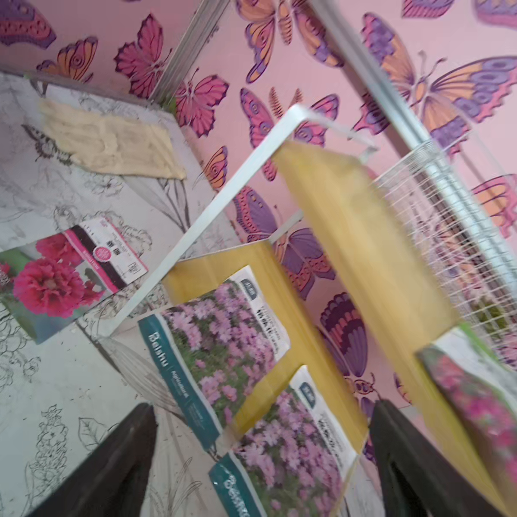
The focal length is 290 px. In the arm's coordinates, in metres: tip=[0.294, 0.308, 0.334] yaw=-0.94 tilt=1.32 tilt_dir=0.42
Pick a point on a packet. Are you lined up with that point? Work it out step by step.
Packet: at (284, 472)
Spot straight below the gripper: (40, 510)
Offset right in the image: about 0.155 m
Offset up in the image: about 0.024 m
Image right, in the arm's axes = (cos(yaw), sin(yaw)) = (cos(-0.94), sin(-0.94)) = (0.590, -0.808)
Image up, in the arm's axes = (-sin(yaw), cos(yaw)) = (0.808, 0.590)
Move = offset right * image right + offset up * image up = 0.155 * (0.590, -0.808) + 0.024 * (0.808, 0.590) = (0.111, -0.111) m
Target = tip + move = (0.294, 0.308) + (0.111, -0.111) = (0.405, 0.197) m
Length of the move = sqrt(0.111^2 + (-0.111)^2) = 0.157 m
Lined up (within 0.02 m)? 0.157 >= 0.02, so no
